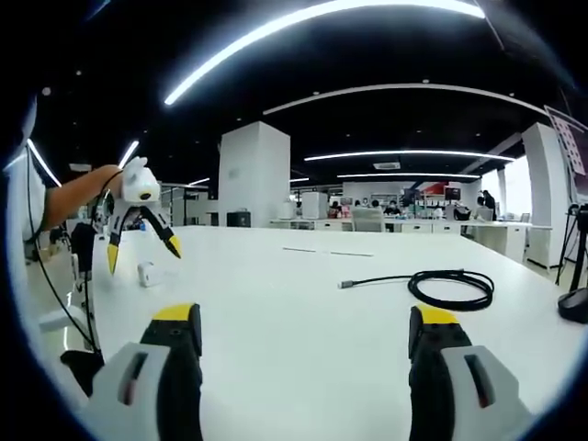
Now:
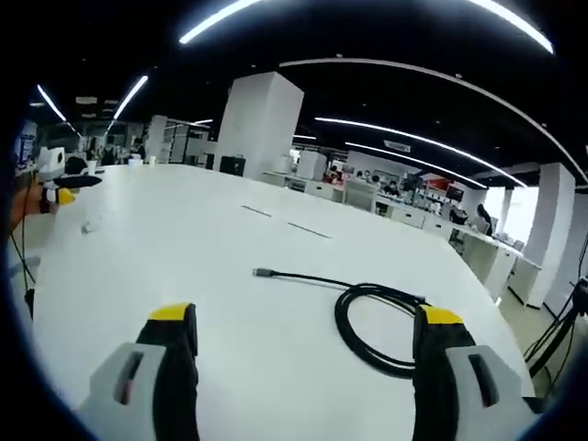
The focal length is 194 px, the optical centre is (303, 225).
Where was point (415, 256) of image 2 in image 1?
[442, 251]
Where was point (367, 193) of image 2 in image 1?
[374, 218]
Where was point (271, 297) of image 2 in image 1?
[365, 297]
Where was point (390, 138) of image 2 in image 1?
[379, 160]
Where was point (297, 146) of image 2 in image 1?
[294, 190]
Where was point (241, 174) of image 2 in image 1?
[249, 226]
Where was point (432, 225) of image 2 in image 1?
[441, 229]
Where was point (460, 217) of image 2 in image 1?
[464, 213]
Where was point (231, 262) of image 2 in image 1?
[314, 285]
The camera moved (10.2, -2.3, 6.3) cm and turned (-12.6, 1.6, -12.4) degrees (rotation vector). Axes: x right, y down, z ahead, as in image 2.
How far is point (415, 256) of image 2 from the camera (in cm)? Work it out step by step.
In image 1: (442, 251)
Lens distortion: too large to triangulate
Estimated depth ≈ 46.7 cm
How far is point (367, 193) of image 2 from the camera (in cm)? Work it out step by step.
In image 1: (374, 218)
Lens distortion: small
With the camera's turn undone = (374, 218) rotated by (12.6, -1.6, 12.4) degrees = (374, 190)
Shift in x = 374 - 367 = 7 px, too small to triangulate
Estimated depth ≈ 192.7 cm
